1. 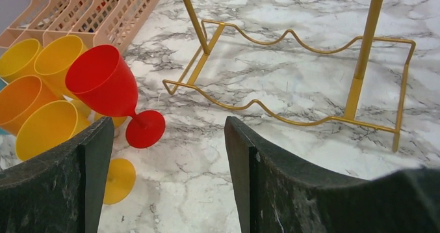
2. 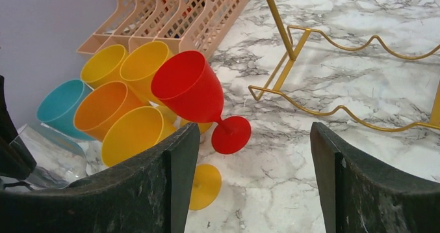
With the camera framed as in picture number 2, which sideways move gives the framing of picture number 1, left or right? right
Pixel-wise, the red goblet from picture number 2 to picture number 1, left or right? left
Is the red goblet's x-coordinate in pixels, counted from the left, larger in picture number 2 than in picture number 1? yes
